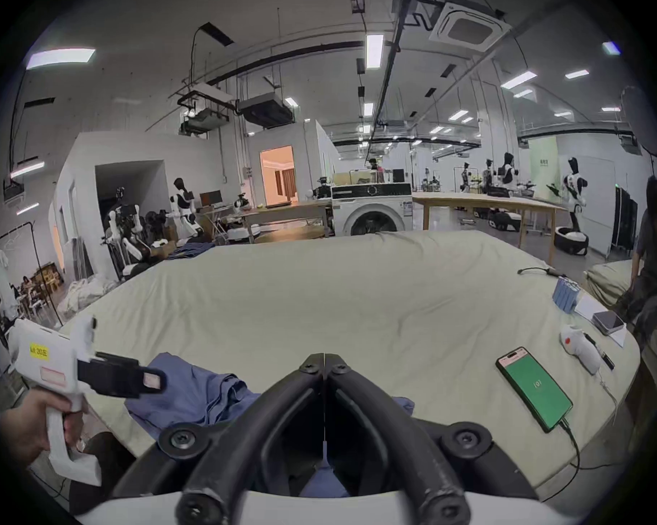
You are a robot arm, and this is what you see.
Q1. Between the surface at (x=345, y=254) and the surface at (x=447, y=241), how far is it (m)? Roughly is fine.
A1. That's roughly 0.49 m.

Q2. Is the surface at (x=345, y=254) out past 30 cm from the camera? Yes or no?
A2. yes

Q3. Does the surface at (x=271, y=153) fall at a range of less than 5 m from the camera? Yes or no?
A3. no

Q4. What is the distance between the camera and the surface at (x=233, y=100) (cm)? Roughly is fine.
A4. Depth: 419 cm.

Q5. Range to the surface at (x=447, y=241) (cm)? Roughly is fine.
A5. Around 84 cm.

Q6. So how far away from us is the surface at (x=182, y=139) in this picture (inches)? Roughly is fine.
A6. Maybe 155 in.

